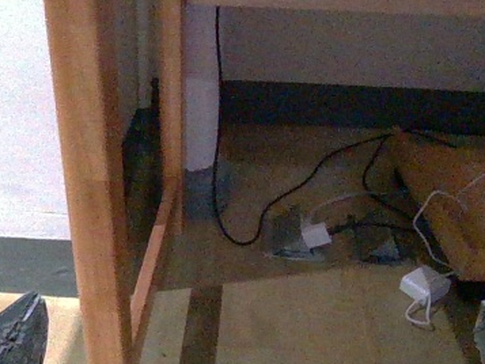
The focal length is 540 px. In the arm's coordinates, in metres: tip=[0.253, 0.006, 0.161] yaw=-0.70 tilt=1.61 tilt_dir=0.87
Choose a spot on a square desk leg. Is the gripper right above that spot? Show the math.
Square desk leg: pixel (84, 141)
Spot straight below the gripper: below the image
Gap right in the image ≈ -0.097 m
Gap up in the image ≈ 0.284 m
Image right, in the arm's axes = (cos(yaw), sin(yaw)) = (cos(-0.70), sin(-0.70)) = (0.765, -0.644)
Image up, in the arm's axes = (-sin(yaw), cos(yaw)) = (0.644, 0.765)
Move = gap right × image right + gap up × image up = -0.097 × (0.765, -0.644) + 0.284 × (0.644, 0.765) = (0.109, 0.280) m
Goal = tip + move = (0.253, 0.006) + (0.109, 0.280) = (0.362, 0.286) m
Length of the move = √(0.109² + 0.280²) = 0.300 m
Lined up (within 0.02 m)? 0.300 ≥ 0.02, so no
